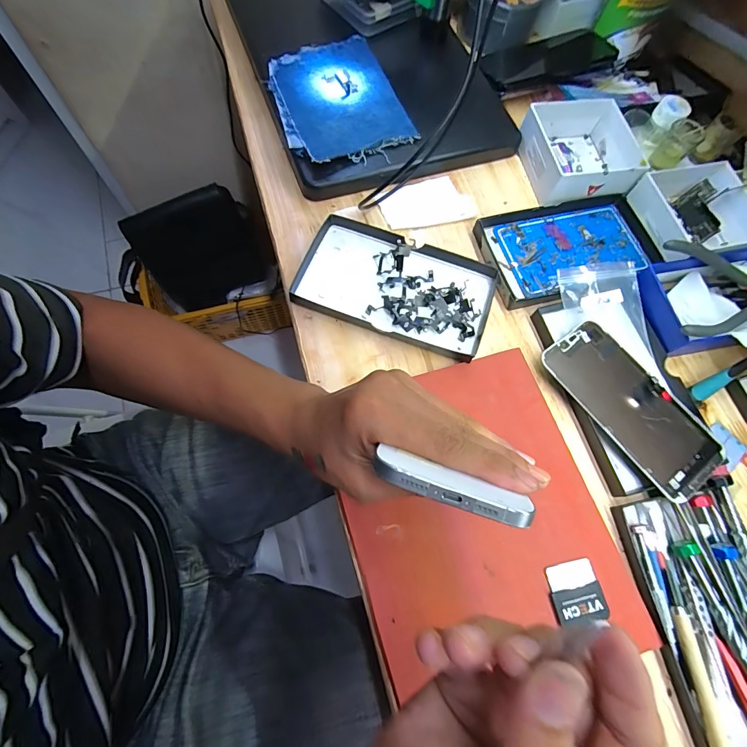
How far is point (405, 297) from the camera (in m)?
0.366
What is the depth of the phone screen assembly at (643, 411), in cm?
34.2
